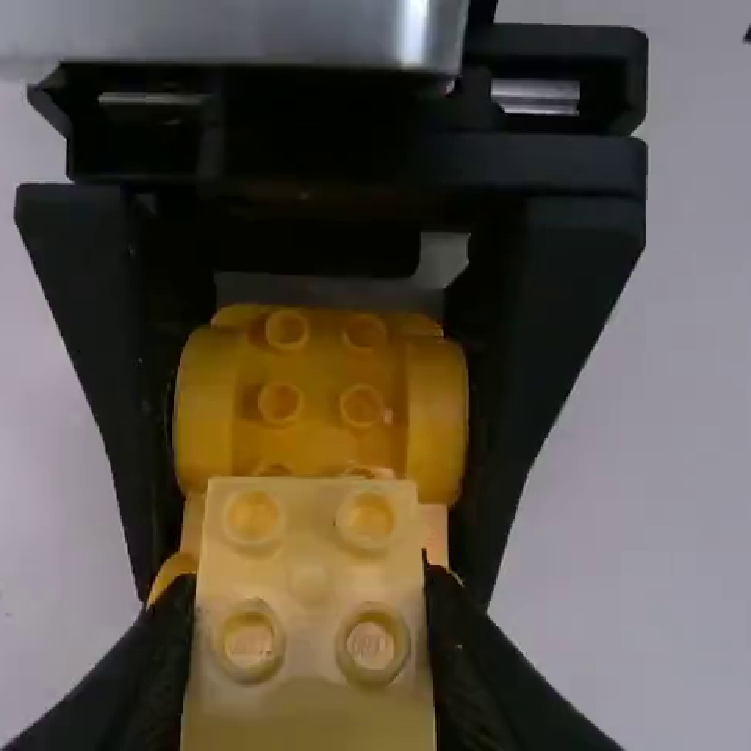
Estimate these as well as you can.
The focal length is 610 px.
Q1. Determine how far the end effector tips are from the pale block at (310, 540).
A1. About 1.2 cm

